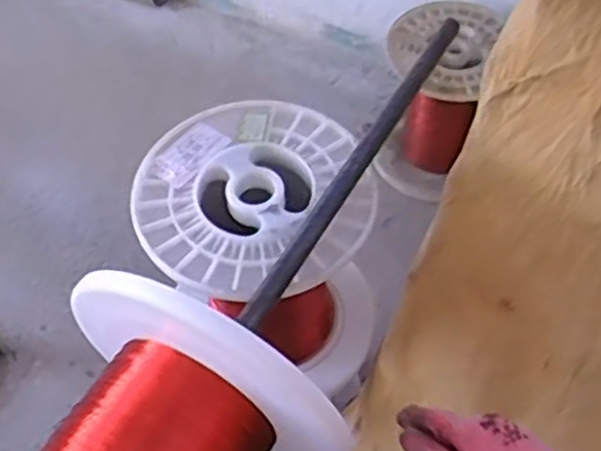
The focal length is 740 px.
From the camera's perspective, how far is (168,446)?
43.5cm

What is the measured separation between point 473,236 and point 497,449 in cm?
21.8

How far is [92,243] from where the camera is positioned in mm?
1116

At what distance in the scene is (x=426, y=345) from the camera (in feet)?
2.381

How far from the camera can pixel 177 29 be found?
1.373 m

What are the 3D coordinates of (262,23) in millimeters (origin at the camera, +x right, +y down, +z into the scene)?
(-69, -373, 1371)

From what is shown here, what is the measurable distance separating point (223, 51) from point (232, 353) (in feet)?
3.232

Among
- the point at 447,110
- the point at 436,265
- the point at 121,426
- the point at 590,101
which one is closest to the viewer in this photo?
the point at 121,426

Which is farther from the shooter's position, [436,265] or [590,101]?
[436,265]

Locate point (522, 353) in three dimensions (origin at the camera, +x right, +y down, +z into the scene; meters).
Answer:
(0.206, 0.119, 0.683)

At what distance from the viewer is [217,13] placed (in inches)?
55.62

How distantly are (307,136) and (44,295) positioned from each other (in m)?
0.589

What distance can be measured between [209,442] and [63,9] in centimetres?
113.8

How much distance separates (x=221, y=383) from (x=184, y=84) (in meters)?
0.908

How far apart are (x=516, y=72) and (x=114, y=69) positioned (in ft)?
2.810

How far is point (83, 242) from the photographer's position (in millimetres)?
1121

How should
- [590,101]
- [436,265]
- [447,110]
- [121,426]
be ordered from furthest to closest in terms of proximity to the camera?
[447,110] → [436,265] → [590,101] → [121,426]

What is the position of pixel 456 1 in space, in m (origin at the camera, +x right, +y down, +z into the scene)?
(0.229, -0.329, 1.084)

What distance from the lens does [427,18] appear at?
42.19 inches

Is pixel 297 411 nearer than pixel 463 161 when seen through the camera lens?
Yes

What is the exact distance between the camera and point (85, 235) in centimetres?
112.9

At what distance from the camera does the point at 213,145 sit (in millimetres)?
647
